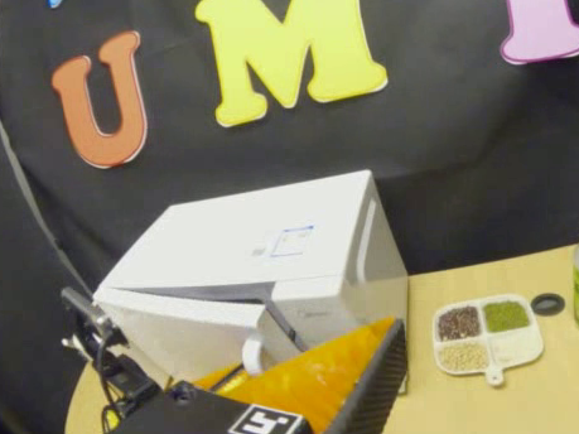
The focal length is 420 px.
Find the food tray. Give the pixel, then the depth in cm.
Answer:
(487, 336), 51.6 cm

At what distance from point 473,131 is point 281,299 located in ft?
1.62

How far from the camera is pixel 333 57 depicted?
27.51 inches

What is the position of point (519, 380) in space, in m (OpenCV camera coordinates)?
(0.272, 0.261, 0.438)

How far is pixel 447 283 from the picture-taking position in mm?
682

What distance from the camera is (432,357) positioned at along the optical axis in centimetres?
54.8

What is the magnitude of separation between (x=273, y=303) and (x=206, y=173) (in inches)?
20.12

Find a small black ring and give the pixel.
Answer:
(548,303)

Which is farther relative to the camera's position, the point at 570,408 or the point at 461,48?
the point at 461,48

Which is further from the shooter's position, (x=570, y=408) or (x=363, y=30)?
(x=363, y=30)

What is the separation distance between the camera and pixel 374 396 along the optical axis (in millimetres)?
109

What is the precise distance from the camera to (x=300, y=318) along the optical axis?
436 mm

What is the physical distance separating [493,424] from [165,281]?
0.47 m

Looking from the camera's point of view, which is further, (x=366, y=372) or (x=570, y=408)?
(x=570, y=408)

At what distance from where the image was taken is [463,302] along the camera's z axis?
60.0 cm

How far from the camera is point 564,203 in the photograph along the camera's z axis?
66.7cm

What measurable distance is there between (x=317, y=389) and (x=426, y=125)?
674mm

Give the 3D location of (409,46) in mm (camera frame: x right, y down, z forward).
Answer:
(192, -344, 637)

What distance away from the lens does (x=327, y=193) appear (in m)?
0.62
